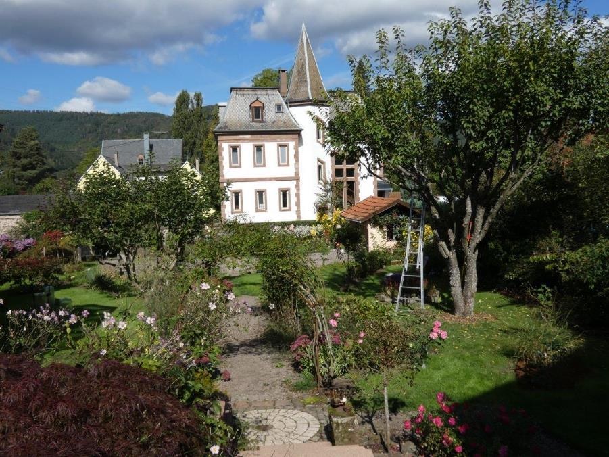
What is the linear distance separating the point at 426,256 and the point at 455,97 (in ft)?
19.8

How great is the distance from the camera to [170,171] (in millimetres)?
12312

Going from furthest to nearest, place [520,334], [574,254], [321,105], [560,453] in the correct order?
[321,105]
[574,254]
[520,334]
[560,453]

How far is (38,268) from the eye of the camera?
57.4 feet

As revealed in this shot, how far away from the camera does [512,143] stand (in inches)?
464

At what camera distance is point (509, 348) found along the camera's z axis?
9.34 meters

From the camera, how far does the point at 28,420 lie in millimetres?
3020

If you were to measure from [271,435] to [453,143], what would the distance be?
799 centimetres

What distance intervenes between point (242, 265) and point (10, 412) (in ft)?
24.6

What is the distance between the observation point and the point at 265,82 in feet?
171

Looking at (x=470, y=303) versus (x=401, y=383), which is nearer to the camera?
(x=401, y=383)

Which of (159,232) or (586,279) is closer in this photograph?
(586,279)

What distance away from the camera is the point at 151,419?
339cm

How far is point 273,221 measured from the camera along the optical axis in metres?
35.2

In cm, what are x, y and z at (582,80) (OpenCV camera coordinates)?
(574, -305, 1035)

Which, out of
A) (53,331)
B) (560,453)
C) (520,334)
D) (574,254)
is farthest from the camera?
(574,254)

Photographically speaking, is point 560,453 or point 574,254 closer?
point 560,453

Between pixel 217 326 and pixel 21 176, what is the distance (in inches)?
3310

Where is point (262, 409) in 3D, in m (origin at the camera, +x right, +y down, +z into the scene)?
(-0.61, 2.64, 7.31)

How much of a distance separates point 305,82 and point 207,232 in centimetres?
2712

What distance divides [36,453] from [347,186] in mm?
35011

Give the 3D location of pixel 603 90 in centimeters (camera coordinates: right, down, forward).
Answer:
(610, -282, 1023)

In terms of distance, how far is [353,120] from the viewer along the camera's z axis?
11547mm
